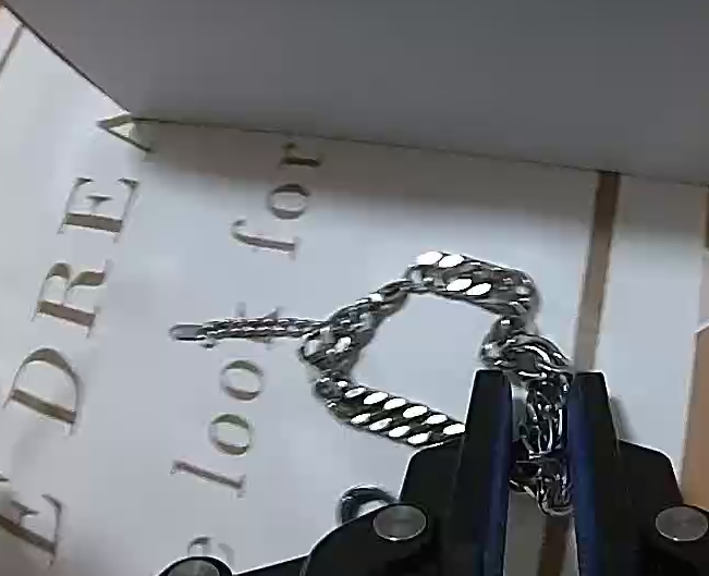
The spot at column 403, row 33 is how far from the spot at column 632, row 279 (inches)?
2.7 in

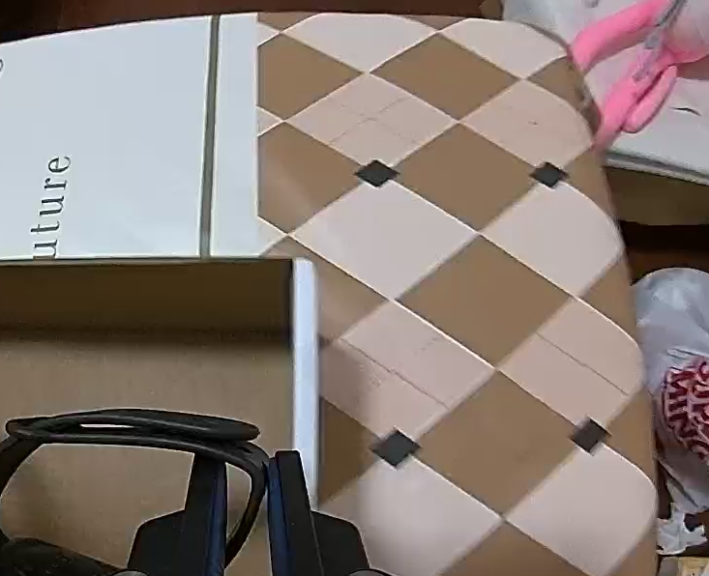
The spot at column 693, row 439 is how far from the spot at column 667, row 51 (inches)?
17.5 in

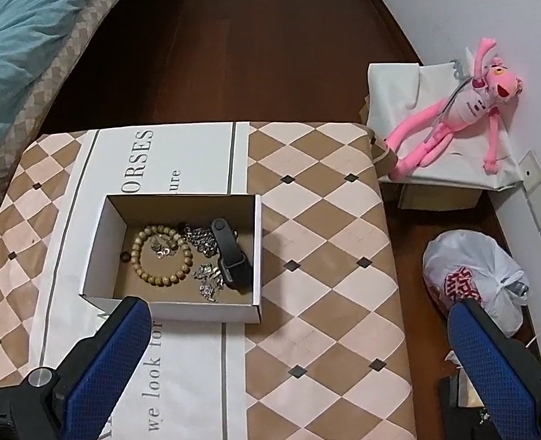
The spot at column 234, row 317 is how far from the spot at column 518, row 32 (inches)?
33.8 in

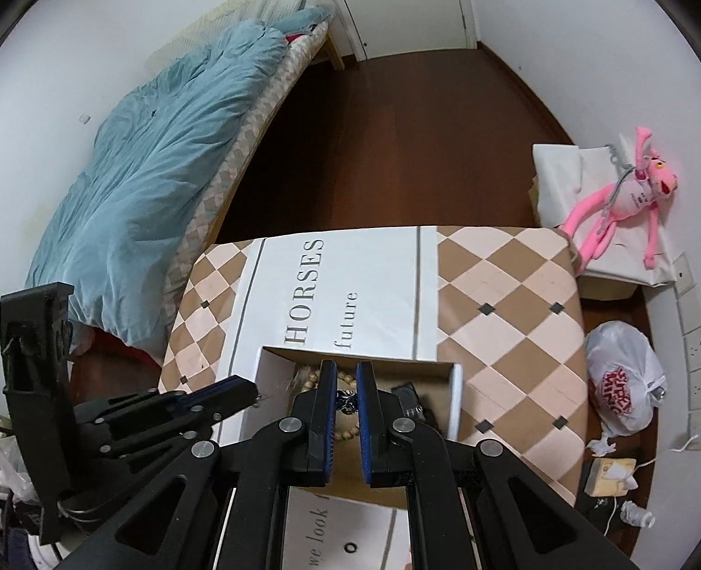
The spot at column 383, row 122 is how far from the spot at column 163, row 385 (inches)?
52.2 in

